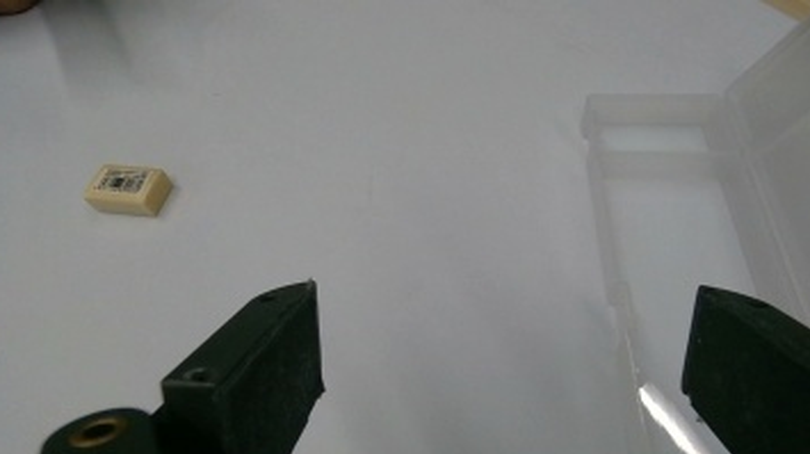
To grasp the small beige eraser seen at (128, 188), what opening width is needed? Report lengths in centimetres. Tell me briefly. The physical width of the small beige eraser seen at (128, 188) comes out to 2.4 cm.
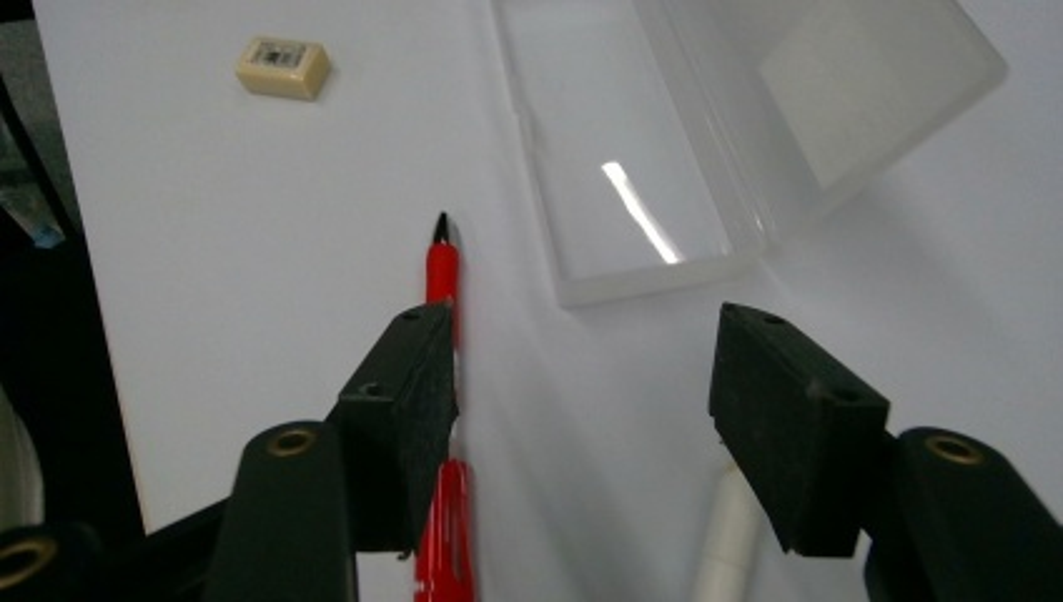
To grasp the small eraser, what opening width is needed? Report lengths in centimetres. Tell me briefly. The physical width of the small eraser comes out to 2.4 cm.
